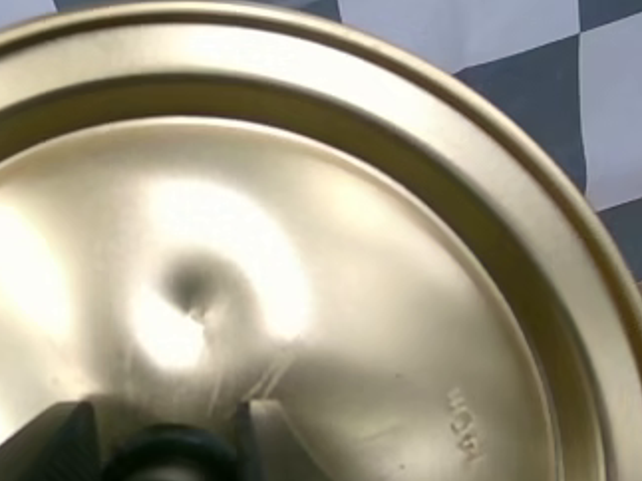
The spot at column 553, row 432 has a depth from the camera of 16cm.
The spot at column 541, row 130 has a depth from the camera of 57cm.
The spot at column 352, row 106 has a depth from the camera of 15cm.
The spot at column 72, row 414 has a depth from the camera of 12cm.
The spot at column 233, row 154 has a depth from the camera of 16cm.
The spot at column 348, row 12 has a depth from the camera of 49cm.
